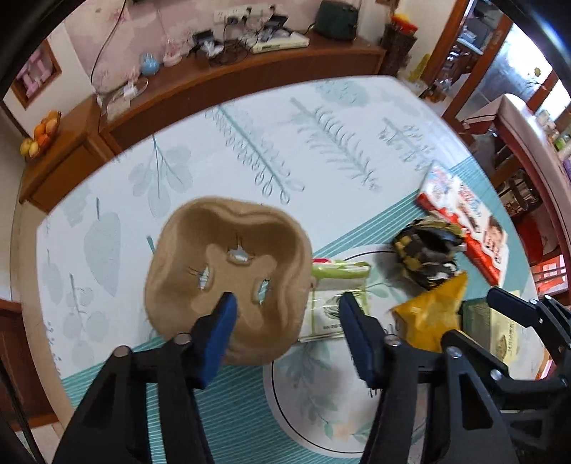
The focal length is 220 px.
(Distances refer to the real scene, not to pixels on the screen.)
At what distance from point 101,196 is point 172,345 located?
0.220 metres

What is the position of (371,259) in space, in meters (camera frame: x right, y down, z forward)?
(0.074, 0.015, 0.177)

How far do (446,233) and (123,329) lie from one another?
273 millimetres

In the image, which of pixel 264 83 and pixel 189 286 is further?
pixel 264 83

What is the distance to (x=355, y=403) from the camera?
13.7 centimetres

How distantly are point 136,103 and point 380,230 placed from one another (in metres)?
1.046

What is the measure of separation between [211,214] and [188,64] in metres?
1.150

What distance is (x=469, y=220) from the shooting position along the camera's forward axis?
18.3 centimetres

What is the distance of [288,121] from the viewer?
223mm

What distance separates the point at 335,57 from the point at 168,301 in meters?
1.415

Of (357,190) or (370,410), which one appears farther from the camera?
(357,190)

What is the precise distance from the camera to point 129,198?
18.2cm

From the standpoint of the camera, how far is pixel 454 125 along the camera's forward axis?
1.235m

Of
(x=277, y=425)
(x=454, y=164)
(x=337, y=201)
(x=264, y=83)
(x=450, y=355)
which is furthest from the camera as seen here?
(x=264, y=83)

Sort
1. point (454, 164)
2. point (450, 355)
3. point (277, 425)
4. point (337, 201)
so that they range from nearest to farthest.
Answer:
point (450, 355) → point (277, 425) → point (337, 201) → point (454, 164)

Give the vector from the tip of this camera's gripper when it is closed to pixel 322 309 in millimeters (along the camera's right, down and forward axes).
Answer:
(28, 16, 28)

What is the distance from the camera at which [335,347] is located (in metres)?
0.153

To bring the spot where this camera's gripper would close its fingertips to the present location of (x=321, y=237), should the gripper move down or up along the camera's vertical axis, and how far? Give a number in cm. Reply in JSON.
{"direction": "up", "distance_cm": 3.9}

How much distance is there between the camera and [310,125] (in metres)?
0.223

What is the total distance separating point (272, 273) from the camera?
163 mm

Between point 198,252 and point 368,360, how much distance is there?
0.128 meters

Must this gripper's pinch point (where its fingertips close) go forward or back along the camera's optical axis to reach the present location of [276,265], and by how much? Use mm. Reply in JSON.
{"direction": "forward", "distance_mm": 32}

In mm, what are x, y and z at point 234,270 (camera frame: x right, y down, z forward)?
(-39, 21, 166)

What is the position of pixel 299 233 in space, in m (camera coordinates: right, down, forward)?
(0.009, -0.005, 0.134)

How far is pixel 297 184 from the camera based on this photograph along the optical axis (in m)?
0.196

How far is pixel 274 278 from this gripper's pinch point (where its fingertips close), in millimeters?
27
